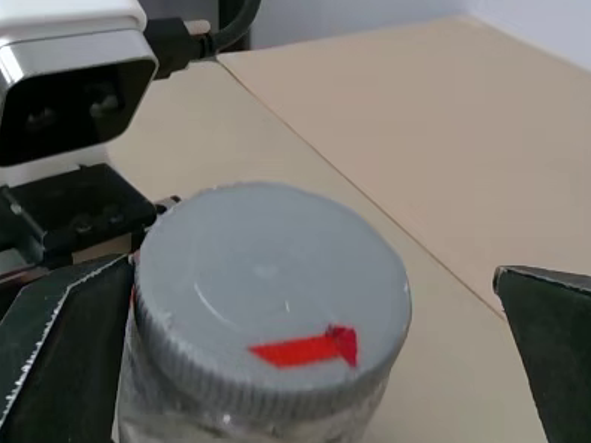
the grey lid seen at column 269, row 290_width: 4.3 centimeters
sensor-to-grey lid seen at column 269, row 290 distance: 9.3 centimeters
